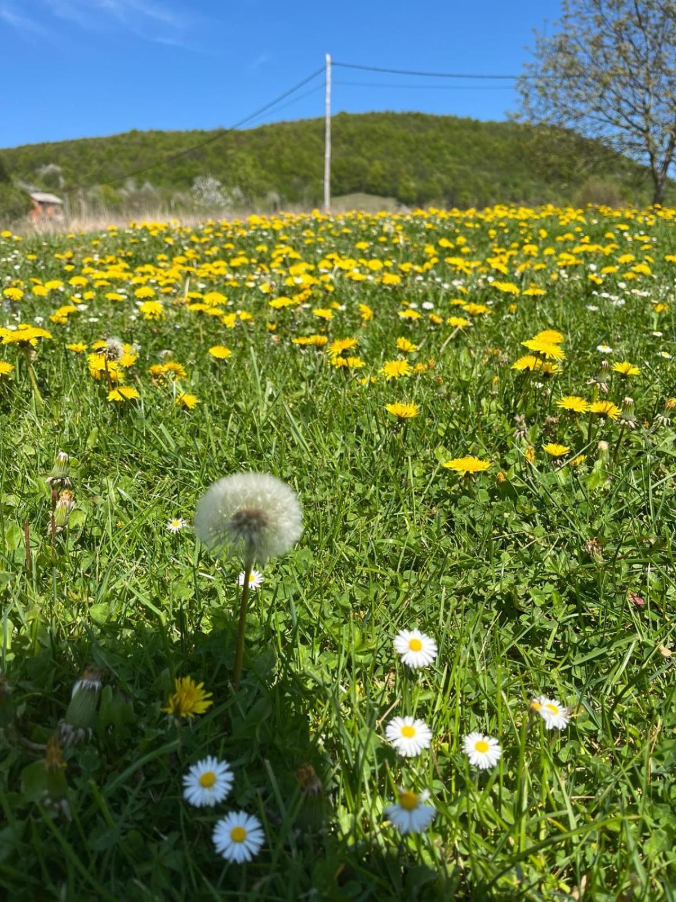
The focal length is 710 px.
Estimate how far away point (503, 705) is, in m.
0.344
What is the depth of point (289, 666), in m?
0.353
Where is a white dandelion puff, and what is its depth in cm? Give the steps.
Pixel: (250, 516)
Edge pixels: (196, 512), (302, 520)
Apparent span = sqrt((302 - 196)**2 + (520 - 512)**2) = 106 px
Physical span ~ 4.5 cm
Depth = focal length * physical span / apparent span = 710 * 4.5 / 106 = 30.1 cm
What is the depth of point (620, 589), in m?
0.410
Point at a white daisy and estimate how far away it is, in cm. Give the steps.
Pixel: (207, 782)
Edge pixels: (187, 801), (228, 764)
Apparent span = sqrt((228 - 187)**2 + (801 - 764)**2) = 55 px
Physical span ~ 2.2 cm
Depth = focal length * physical span / apparent span = 710 * 2.2 / 55 = 28.4 cm
